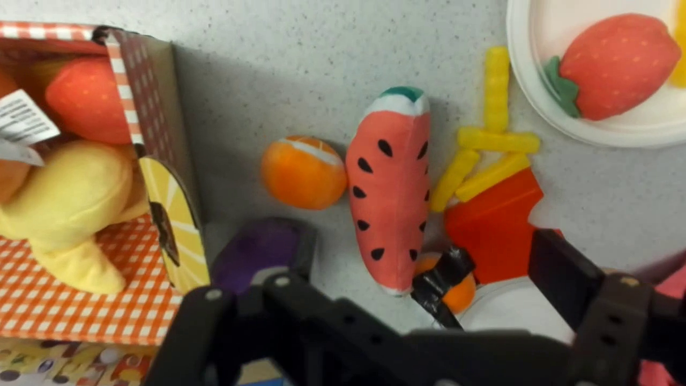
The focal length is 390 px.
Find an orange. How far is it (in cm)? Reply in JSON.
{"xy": [305, 172], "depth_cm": 23.8}
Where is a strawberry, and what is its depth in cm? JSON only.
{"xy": [621, 64], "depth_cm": 18.7}
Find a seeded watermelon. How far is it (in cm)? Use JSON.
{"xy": [390, 188], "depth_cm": 23.5}
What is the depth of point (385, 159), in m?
0.226
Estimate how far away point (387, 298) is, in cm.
34.3
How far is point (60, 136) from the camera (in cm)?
22.3
